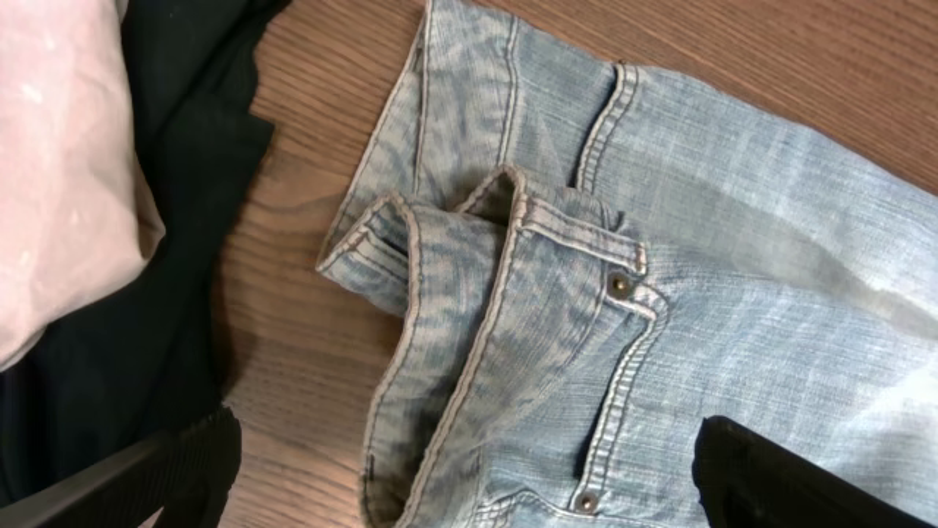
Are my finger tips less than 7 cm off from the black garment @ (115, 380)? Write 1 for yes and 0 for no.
0
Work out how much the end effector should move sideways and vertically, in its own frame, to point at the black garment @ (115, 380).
left: 14.0 cm; down: 5.0 cm
